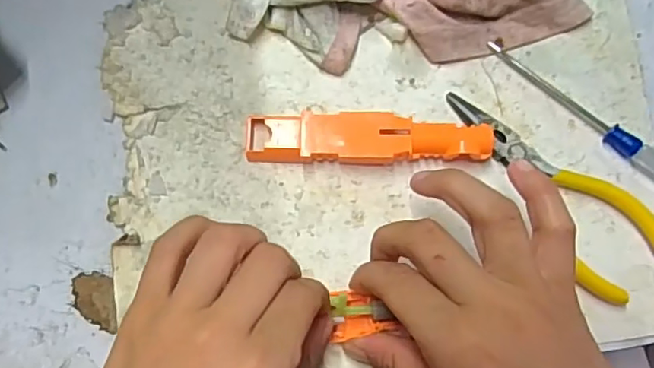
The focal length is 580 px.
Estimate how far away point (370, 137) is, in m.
0.28
